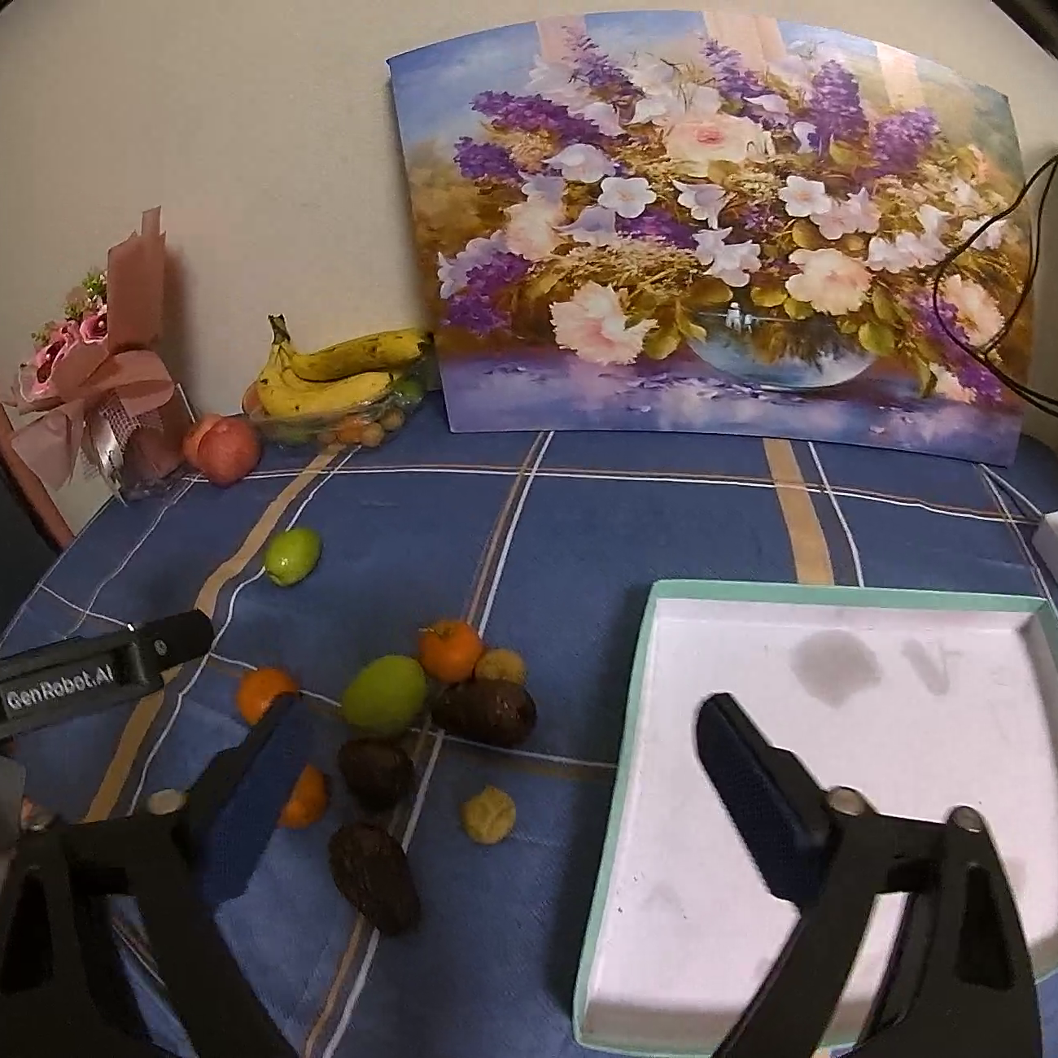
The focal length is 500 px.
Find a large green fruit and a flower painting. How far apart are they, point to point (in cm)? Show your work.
Large green fruit: pixel (382, 699), depth: about 24.1 cm
Flower painting: pixel (699, 222), depth: about 30.2 cm
Difference across the image: about 39.7 cm
Depth difference = 30.2 - 24.1 = 6.1 cm
Total distance = sqrt(difference across the image^2 + depth difference^2) = sqrt(39.7^2 + 6.1^2) = 40.2 cm
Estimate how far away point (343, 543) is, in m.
0.380
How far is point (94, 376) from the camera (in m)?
0.373
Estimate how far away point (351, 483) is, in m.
0.442
